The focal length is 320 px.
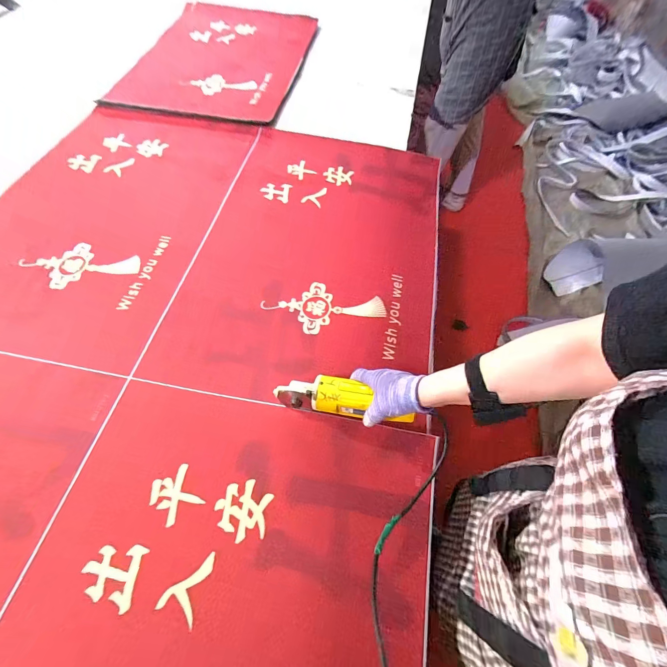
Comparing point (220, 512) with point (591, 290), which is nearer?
point (220, 512)

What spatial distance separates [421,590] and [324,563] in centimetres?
15.5

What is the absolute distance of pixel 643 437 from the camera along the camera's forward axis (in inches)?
7.53

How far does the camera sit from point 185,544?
0.490 meters

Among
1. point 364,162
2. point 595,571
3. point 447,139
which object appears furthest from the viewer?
point 447,139

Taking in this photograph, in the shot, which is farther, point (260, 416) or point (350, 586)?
point (260, 416)

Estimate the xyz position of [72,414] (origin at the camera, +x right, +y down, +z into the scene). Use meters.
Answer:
(-0.478, 0.150, 0.583)

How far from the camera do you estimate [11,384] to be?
0.601 meters

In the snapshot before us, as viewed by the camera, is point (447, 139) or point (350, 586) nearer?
point (350, 586)

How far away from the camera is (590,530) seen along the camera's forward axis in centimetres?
19.4

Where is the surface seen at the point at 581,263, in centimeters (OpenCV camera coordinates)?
(128.4, -36.2, 164.5)

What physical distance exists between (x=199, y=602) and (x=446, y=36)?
1.831 metres

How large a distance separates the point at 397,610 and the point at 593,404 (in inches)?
17.04

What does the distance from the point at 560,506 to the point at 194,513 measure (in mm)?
507

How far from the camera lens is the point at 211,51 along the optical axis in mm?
1253

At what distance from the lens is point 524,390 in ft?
1.254

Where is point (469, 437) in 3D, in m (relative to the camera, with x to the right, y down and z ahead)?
(0.302, 0.231, 0.708)

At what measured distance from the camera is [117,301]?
698 millimetres

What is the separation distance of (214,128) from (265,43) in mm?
588

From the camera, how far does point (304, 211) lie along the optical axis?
2.967 feet

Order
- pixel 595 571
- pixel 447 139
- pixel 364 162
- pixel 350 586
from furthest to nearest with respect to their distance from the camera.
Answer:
pixel 447 139 > pixel 364 162 > pixel 350 586 > pixel 595 571

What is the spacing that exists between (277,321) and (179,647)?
533mm

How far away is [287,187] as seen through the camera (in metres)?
0.911
